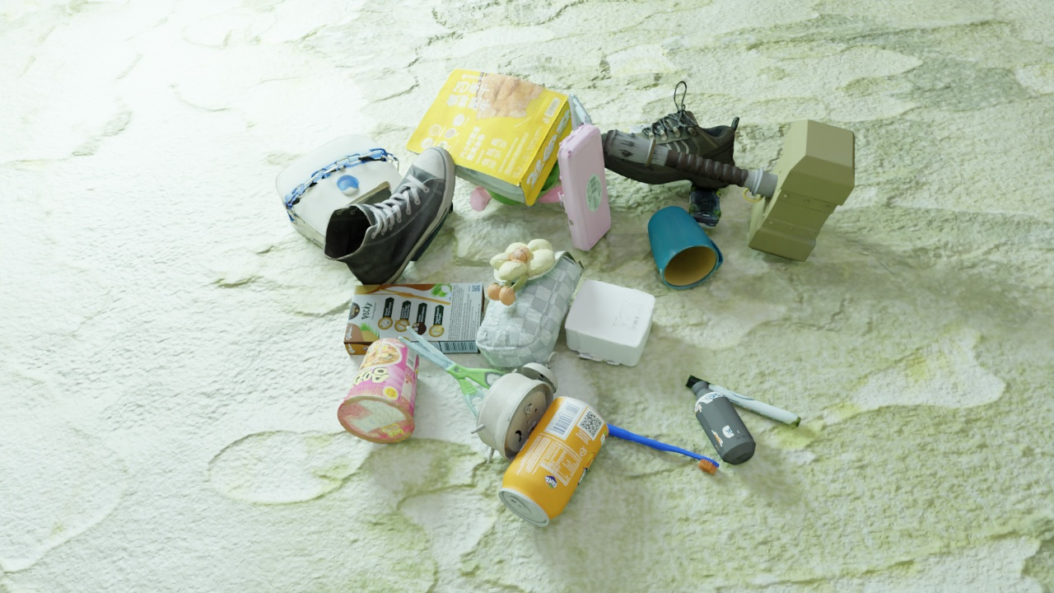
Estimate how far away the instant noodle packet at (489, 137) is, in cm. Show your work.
Edges: (431, 105), (558, 174)
Actual size ≈ 22.1 cm
Size in the image = √((558 − 431)² + (174 − 105)²) = 145 px
Focal length ≈ 760 px
Depth = focal length × actual size ÷ size in the image = 760 × 22.1 ÷ 145 = 115.8 cm
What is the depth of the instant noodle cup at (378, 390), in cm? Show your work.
Edges: (381, 338), (381, 443)
Actual size ≈ 13.5 cm
Size in the image = 443 − 338 = 105 px
Depth = focal length × actual size ÷ size in the image = 760 × 13.5 ÷ 105 = 97.7 cm
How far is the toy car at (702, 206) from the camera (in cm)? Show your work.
Edges: (706, 188), (706, 227)
Actual size ≈ 6.1 cm
Size in the image = 227 − 188 = 39 px
Depth = focal length × actual size ÷ size in the image = 760 × 6.1 ÷ 39 = 118.9 cm
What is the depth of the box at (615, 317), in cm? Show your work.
Edges: (566, 315), (649, 334)
Actual size ≈ 11.6 cm
Size in the image = √((649 − 566)² + (334 − 315)²) = 85 px
Depth = focal length × actual size ÷ size in the image = 760 × 11.6 ÷ 85 = 103.7 cm
